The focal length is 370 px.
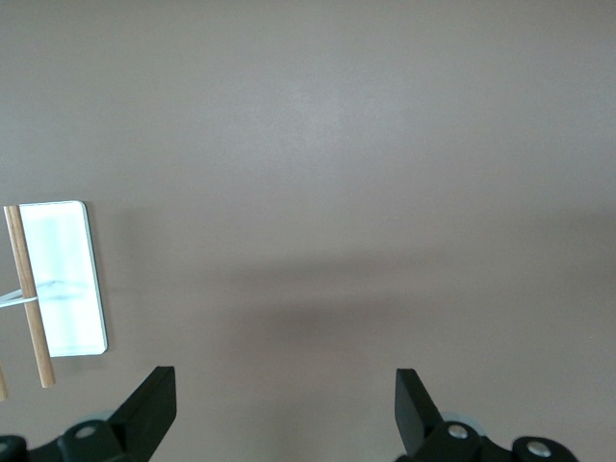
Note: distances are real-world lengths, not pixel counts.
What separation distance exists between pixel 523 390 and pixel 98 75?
0.782m

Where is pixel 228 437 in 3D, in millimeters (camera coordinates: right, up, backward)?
(-134, -329, -602)

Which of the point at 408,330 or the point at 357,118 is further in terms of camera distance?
the point at 408,330

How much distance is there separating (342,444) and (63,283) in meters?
0.504

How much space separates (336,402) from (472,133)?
451 millimetres

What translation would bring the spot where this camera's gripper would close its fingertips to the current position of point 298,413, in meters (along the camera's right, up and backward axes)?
(-0.009, -0.221, -0.427)

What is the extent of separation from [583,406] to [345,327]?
0.391 meters

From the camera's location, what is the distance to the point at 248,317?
0.568 meters

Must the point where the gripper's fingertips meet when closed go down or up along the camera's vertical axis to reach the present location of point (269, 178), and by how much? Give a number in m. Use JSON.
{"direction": "up", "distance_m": 0.143}

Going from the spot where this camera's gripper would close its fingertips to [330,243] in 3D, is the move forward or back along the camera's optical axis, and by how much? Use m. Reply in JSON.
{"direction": "forward", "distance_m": 0.382}

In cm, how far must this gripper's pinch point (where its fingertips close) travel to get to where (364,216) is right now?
39.4

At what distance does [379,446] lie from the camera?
1.953ft

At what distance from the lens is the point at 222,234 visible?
0.549m

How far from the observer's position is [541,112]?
507mm

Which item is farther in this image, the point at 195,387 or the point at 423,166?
the point at 195,387

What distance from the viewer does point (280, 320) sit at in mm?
567

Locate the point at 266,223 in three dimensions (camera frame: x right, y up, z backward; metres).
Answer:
(-0.065, 0.017, -0.544)

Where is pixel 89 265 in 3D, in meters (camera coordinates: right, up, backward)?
(-0.333, -0.045, -0.558)

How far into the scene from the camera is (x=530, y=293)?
54.8 cm

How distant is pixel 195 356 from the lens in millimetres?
581

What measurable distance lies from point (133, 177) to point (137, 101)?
107 mm

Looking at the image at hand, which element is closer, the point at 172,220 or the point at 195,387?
the point at 172,220

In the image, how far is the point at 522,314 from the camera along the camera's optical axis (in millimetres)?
553

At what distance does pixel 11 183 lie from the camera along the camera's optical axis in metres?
0.548

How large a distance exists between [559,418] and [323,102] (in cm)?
60.1
